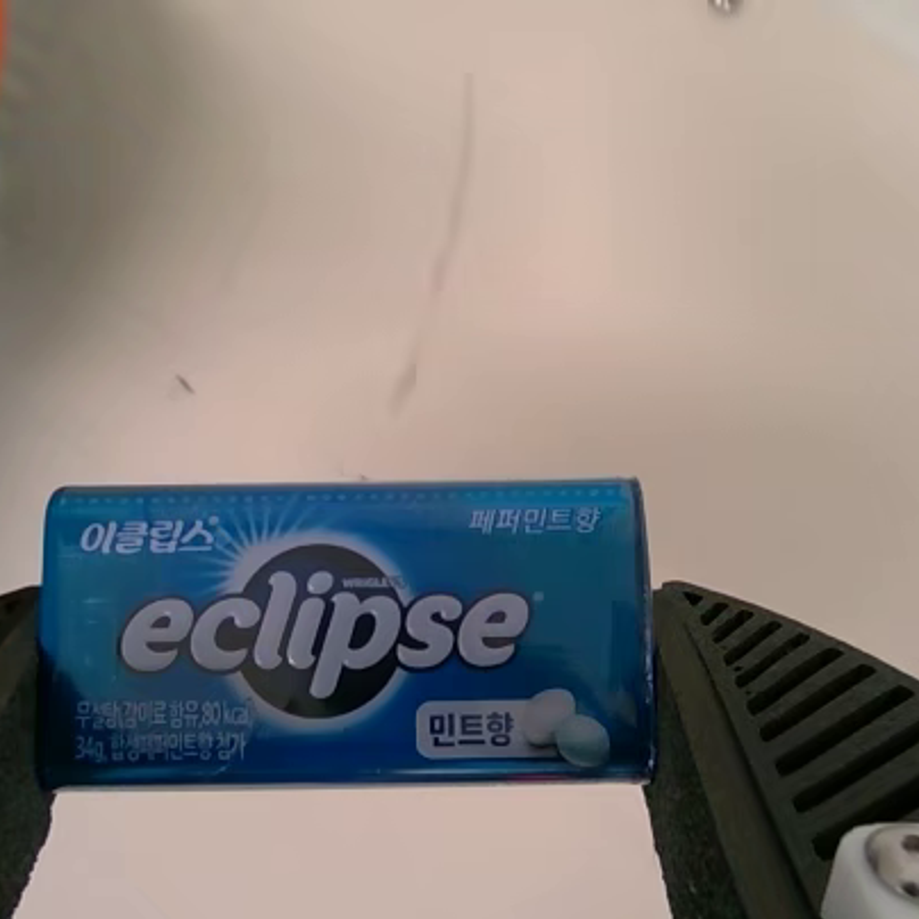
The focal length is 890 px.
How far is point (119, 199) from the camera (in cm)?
23.9
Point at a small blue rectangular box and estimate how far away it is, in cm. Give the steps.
Pixel: (258, 635)
Opposite edges: (40, 639), (649, 629)
Size in pixels = √((649 - 40)² + (639 - 629)²) = 609 px
True size ≈ 7.3 cm
Depth = focal length × true size / size in pixels = 890 × 7.3 / 609 = 10.7 cm
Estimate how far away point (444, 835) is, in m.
0.251
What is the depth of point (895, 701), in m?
0.089
